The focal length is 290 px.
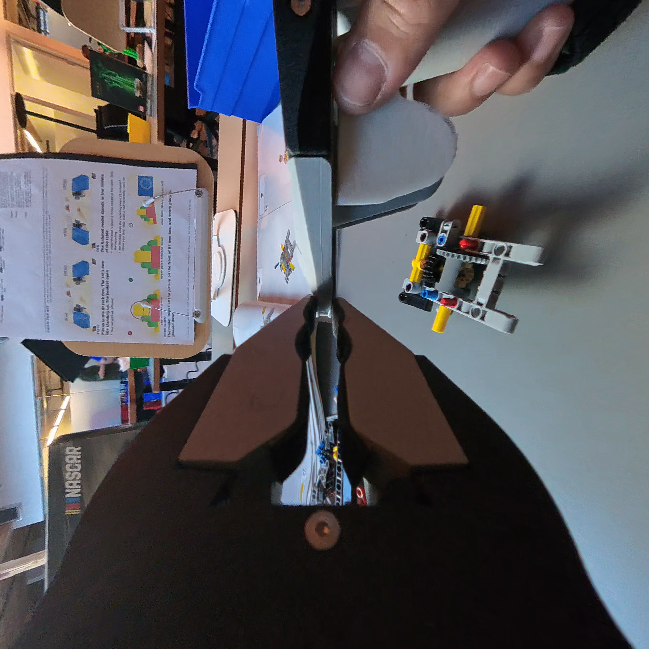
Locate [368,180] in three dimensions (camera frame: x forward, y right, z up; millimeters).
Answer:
(108, 16, 53)

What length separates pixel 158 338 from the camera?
1.583ft

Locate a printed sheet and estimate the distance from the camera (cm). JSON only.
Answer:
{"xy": [90, 250], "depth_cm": 46.6}

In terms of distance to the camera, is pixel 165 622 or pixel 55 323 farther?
pixel 55 323

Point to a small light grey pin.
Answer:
(324, 313)

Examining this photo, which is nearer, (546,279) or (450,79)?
(450,79)

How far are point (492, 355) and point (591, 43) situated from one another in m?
0.13

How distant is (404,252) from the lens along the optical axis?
0.717 feet

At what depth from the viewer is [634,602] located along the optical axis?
120 mm

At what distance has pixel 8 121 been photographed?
468.0cm

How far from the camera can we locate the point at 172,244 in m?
0.47

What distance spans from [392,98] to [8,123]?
7512mm

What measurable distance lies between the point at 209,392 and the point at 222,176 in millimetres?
645

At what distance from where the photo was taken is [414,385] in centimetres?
8.4

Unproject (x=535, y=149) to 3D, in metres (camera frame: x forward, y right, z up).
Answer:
(0.150, 0.108, 0.089)

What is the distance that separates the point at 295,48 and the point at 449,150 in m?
0.06

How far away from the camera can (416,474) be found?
6.2 cm

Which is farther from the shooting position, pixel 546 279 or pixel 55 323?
pixel 55 323

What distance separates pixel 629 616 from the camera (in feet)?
0.40
